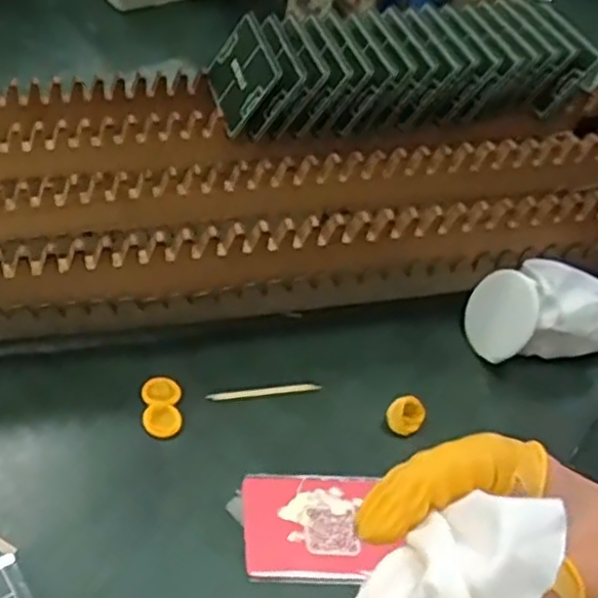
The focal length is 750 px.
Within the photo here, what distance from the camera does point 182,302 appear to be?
0.41 m

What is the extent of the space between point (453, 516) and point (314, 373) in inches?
8.25

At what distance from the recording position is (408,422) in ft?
1.37

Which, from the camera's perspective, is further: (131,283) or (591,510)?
(131,283)

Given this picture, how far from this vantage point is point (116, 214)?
1.396 feet

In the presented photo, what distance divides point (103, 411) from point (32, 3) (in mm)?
501

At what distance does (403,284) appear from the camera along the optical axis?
45.4 centimetres

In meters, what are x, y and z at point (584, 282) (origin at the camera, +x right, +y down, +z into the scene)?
(0.166, -0.008, 0.476)

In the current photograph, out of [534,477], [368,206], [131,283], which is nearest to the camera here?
[534,477]

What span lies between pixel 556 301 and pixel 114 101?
301mm

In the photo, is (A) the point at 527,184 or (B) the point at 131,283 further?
(A) the point at 527,184

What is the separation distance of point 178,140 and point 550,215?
8.78 inches

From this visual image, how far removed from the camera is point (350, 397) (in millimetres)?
433

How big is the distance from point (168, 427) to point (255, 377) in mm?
62

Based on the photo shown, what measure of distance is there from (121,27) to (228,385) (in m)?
0.41

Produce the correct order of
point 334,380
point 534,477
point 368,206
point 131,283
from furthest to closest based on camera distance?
point 368,206
point 334,380
point 131,283
point 534,477

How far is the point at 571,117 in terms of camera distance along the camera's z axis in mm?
556

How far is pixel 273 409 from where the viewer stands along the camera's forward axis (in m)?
0.41

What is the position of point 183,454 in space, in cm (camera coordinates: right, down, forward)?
(-6.1, 8.2, 38.5)

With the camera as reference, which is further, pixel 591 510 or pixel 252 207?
pixel 252 207

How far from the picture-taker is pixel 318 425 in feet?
1.36

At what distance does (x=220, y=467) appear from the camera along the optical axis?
38.3 centimetres

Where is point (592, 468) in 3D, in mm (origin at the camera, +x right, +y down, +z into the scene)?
(163, 97, 446)
